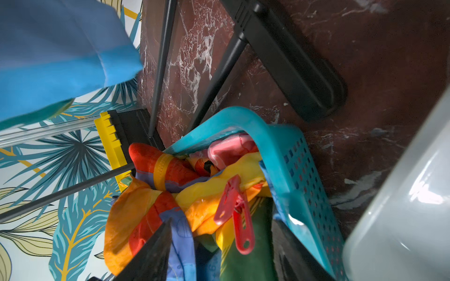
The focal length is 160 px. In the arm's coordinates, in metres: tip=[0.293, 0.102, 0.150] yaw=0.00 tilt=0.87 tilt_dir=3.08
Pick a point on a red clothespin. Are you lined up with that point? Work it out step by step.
Red clothespin: pixel (233, 204)
Where the gripper would land if lowered straight down: (318, 152)
Error right in the image ~ -0.014 m
Error up in the image ~ -0.007 m
Image right, in the arm's axes = (cos(yaw), sin(yaw)) = (cos(0.00), sin(0.00)) = (1.000, 0.000)
Image up, in the arm's axes = (-sin(yaw), cos(yaw)) = (0.000, 1.000)
Move = error right * image right + error up * image up = -0.014 * (1.000, 0.000) + (-0.007) * (0.000, 1.000) = (-0.014, -0.007) m
Goal = tip + move = (0.293, 0.102) + (-0.014, -0.007) = (0.279, 0.095) m
Length of the move = sqrt((-0.014)**2 + (-0.007)**2) = 0.016 m
Lined up (within 0.02 m)? 0.016 < 0.02, so yes
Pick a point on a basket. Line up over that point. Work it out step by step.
Basket: pixel (303, 207)
Where the gripper would land if lowered straight down: (318, 152)
Error right in the image ~ 0.025 m (as if seen from straight overhead; perspective puts the point's pixel left of the landing spot)
Error up in the image ~ 0.004 m
Image right, in the arm's axes = (cos(yaw), sin(yaw)) = (cos(0.00), sin(0.00)) = (1.000, 0.000)
Image up, in the arm's axes = (-sin(yaw), cos(yaw)) = (0.000, 1.000)
Move = error right * image right + error up * image up = 0.025 * (1.000, 0.000) + 0.004 * (0.000, 1.000) = (0.025, 0.004) m
Goal = tip + move = (0.293, 0.102) + (0.025, 0.004) = (0.318, 0.106) m
Length of the move = sqrt(0.025**2 + 0.004**2) = 0.025 m
Already lined up (within 0.02 m)? 0.025 >= 0.02, so no
